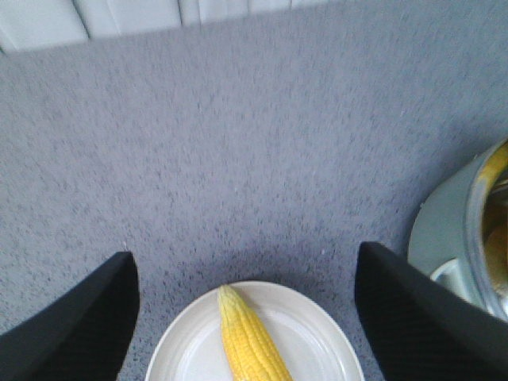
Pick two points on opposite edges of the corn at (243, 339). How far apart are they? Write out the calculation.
True size ≈ 4.0 cm
Edges: (225, 349), (265, 328)
Size in the image = √((265 − 225)² + (349 − 328)²) = 45 px
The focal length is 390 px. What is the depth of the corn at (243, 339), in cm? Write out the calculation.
Distance from the camera = focal length × true size / size in the image = 390 × 4.0 / 45 = 34.7 cm
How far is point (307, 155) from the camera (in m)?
0.476
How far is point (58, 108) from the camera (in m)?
0.510
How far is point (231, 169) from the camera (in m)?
0.470
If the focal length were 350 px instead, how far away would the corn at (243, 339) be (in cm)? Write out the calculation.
Distance from the camera = focal length × true size / size in the image = 350 × 4.0 / 45 = 31.1 cm
